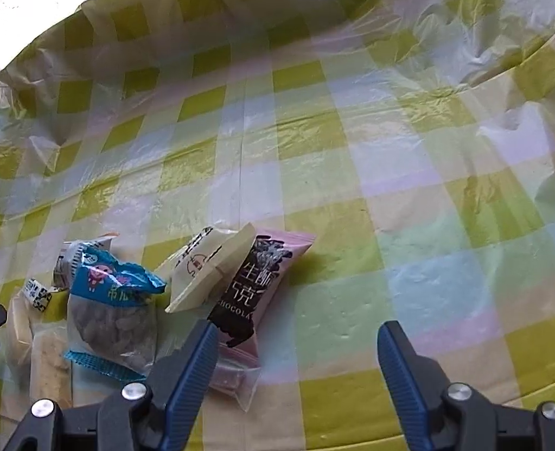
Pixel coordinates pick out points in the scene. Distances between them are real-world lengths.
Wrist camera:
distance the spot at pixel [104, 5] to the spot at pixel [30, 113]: 0.208 metres.
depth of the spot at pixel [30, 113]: 0.411 metres.
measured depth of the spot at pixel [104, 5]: 0.358 metres.
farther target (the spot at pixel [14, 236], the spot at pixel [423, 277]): The spot at pixel [14, 236].
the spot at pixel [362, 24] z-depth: 0.351 metres.
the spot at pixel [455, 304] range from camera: 0.159 metres.
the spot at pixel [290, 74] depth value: 0.348 metres.
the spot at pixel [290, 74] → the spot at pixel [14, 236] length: 0.393 metres.
